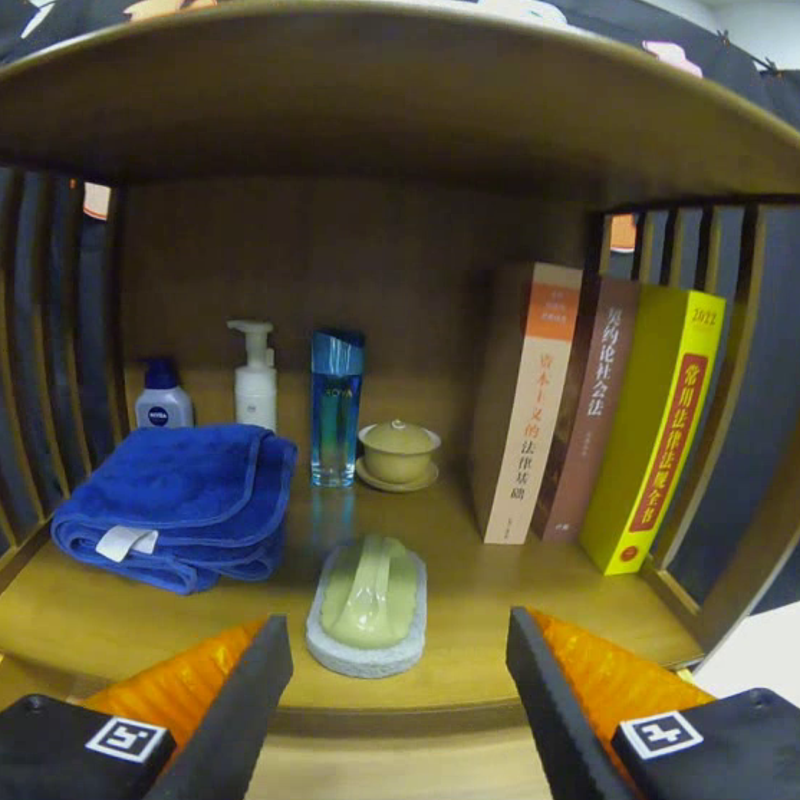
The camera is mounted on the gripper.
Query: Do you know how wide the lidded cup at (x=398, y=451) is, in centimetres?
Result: 7.8 centimetres wide.
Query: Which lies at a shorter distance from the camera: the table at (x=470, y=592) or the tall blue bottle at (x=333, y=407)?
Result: I'd say the table.
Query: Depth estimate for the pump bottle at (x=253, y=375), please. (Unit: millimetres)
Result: Depth: 471 millimetres.
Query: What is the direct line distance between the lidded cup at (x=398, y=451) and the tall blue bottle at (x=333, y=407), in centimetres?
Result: About 8.3 centimetres, straight-line.
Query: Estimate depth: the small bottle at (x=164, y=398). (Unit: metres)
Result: Looks like 0.464 metres.
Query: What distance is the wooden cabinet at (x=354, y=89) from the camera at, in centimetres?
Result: About 19.2 centimetres from the camera.
